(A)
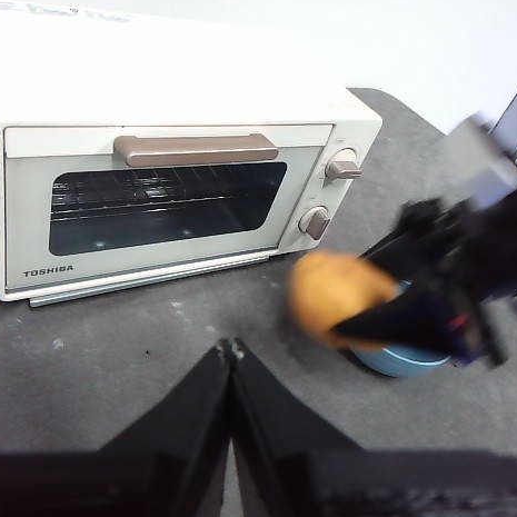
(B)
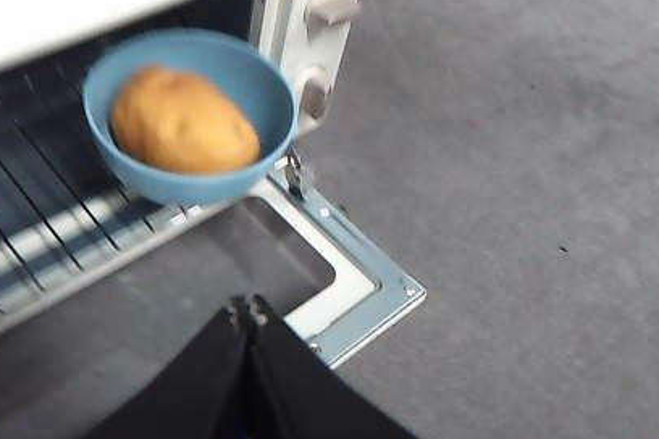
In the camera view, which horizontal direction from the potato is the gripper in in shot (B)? right
